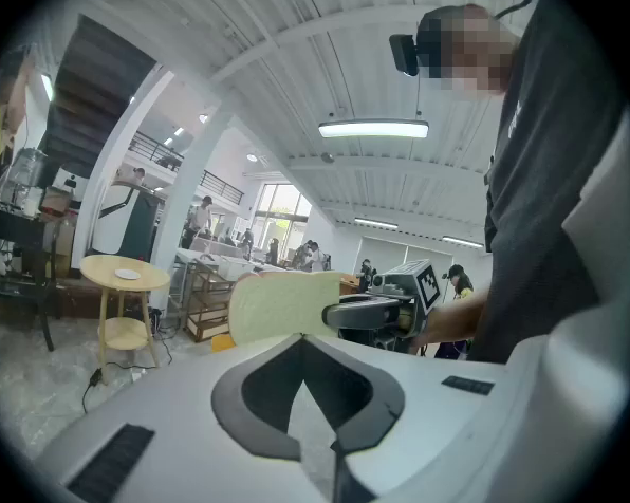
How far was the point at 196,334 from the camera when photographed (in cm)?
121.6

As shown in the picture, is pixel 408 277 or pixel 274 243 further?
pixel 274 243

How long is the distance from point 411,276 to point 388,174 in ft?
9.422

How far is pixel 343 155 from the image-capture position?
7.685 feet

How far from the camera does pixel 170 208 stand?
1.187 m

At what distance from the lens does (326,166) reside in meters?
2.449

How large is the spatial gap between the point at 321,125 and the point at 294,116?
55.7 centimetres

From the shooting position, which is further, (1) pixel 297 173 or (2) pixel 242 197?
(2) pixel 242 197

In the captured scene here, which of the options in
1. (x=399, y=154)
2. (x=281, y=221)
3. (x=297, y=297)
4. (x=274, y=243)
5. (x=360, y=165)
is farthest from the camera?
(x=281, y=221)

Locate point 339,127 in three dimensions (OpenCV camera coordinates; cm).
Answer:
(28.0, -133.4, 146.2)

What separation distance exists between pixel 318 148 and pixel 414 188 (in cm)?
184.7

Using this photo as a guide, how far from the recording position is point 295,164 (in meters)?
2.664

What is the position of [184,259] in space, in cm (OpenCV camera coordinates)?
(-127.4, 7.7, 128.7)

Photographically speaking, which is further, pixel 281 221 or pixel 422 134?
pixel 281 221

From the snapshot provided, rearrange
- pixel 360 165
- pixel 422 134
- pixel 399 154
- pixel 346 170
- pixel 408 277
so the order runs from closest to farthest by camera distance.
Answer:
pixel 408 277
pixel 422 134
pixel 399 154
pixel 360 165
pixel 346 170

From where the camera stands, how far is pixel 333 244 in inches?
193.47

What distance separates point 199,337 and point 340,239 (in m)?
4.310

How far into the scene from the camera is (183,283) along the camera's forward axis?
1265 millimetres

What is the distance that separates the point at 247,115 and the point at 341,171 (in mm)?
1827

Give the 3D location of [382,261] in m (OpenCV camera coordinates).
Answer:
(1.993, 0.296, 4.570)

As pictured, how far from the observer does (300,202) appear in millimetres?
4886

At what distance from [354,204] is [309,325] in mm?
4211

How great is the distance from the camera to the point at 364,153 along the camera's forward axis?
2157 millimetres
